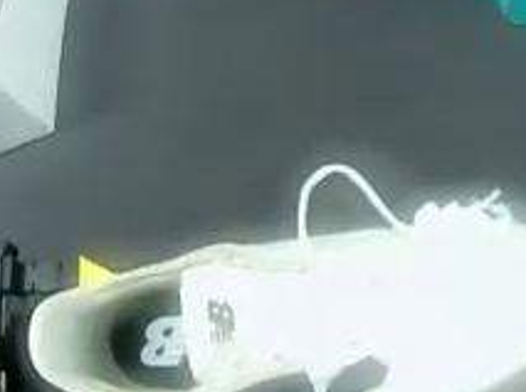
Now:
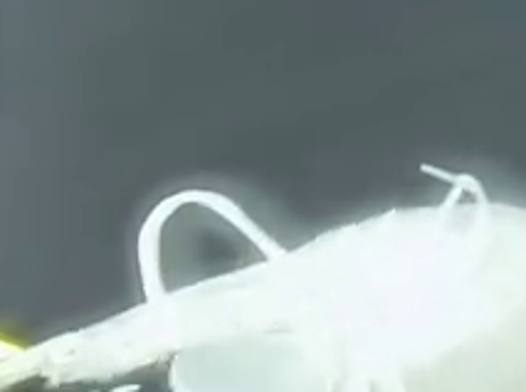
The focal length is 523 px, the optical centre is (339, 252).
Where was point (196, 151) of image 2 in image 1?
[302, 162]
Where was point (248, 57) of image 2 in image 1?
[350, 103]
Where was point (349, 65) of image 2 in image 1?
[423, 122]
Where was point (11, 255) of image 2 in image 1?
[126, 212]
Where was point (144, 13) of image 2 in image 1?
[273, 54]
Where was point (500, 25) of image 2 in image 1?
out of view
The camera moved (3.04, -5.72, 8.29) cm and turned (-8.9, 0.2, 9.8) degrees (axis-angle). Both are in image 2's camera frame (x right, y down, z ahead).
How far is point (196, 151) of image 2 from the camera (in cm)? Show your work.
In image 1: (302, 162)
Lens distortion: too large to triangulate
Depth ≈ 24.9 cm
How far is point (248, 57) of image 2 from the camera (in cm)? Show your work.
In image 1: (350, 103)
Lens distortion: too large to triangulate
Depth ≈ 24.8 cm
